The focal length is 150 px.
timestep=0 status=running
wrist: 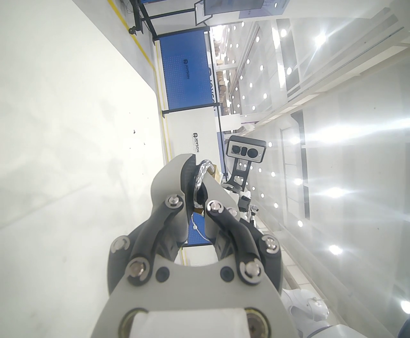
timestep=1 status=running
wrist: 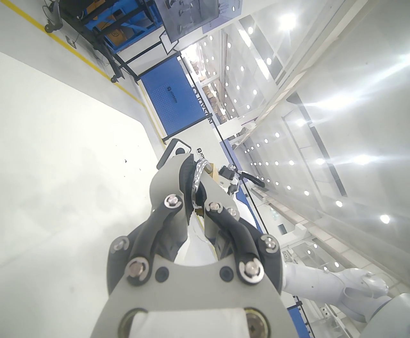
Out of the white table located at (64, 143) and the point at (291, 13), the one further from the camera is the point at (291, 13).
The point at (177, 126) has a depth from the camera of 3.31 metres.
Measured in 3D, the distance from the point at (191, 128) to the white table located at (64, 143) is 3.09 metres.
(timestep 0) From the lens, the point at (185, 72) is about 3.07 metres away.
